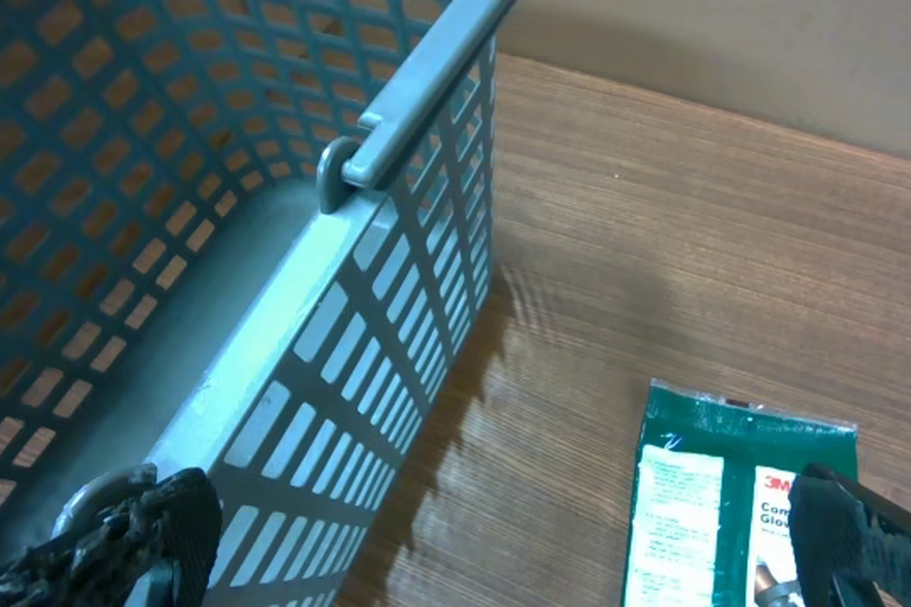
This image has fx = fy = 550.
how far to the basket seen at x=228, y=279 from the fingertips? Approx. 0.417 metres
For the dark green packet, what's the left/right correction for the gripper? Right by 0.146 metres
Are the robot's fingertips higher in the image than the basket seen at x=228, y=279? No
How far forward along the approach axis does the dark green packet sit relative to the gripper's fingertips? Approx. 0.214 metres
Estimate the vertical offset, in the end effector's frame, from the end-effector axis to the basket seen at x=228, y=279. Down by 0.103 metres
